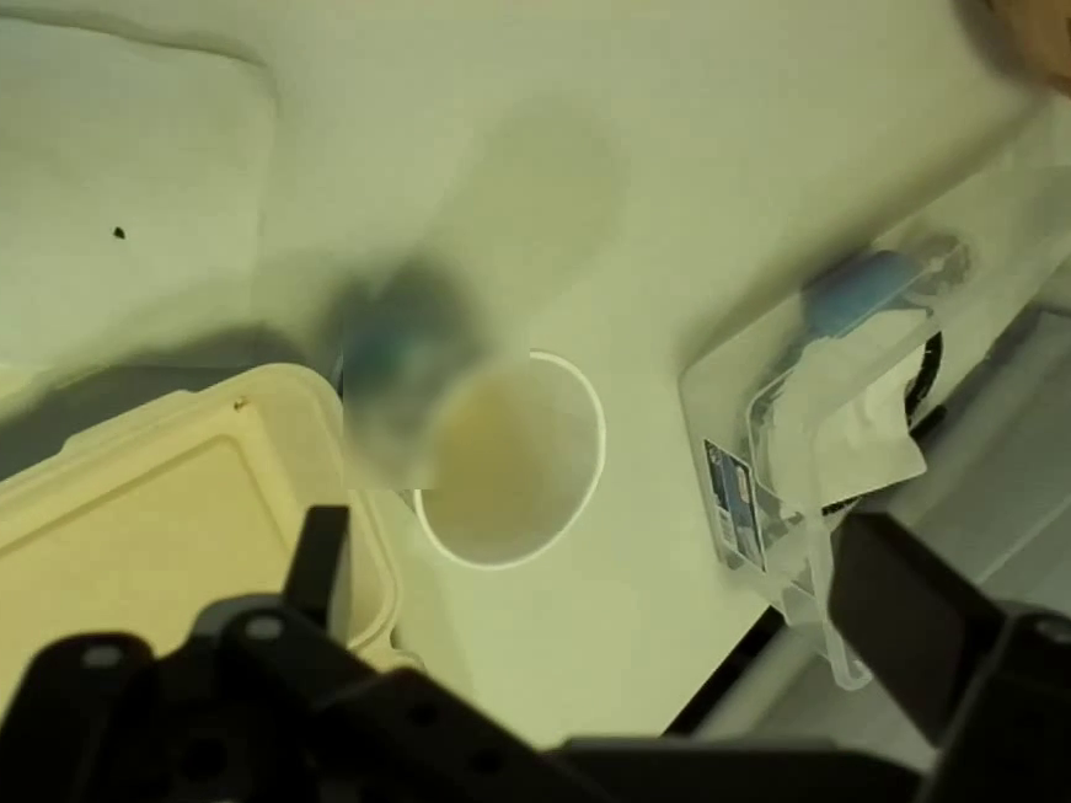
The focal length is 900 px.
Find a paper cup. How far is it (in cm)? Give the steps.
Pixel: (520, 416)
Opposite edges: (484, 568), (543, 351)
Size in pixels = √((543 - 484)² + (568 - 351)²) = 225 px
True size ≈ 8.9 cm
Distance from the camera = focal length × true size / size in pixels = 900 × 8.9 / 225 = 35.6 cm
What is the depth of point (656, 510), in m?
0.556
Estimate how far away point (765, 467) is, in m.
0.553
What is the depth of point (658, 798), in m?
0.088
